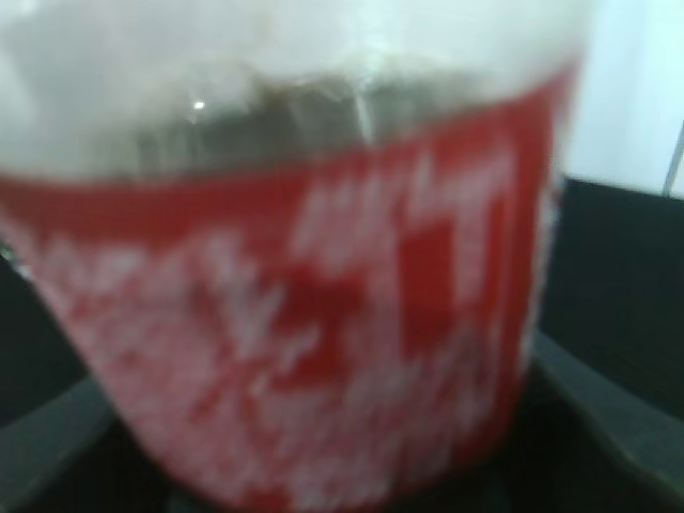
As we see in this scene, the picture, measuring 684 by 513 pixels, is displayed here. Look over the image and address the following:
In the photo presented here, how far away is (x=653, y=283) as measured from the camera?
0.252 m

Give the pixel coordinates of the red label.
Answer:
[322, 332]

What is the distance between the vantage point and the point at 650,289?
0.821 feet

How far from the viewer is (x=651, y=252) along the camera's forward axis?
0.267m
